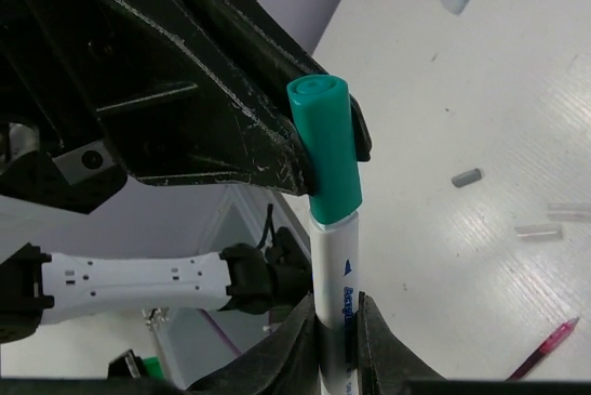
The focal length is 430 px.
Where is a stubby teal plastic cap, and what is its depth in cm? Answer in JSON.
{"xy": [320, 102], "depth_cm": 8.0}
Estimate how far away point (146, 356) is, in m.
1.31
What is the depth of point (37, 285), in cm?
40.0
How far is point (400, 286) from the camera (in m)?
0.54
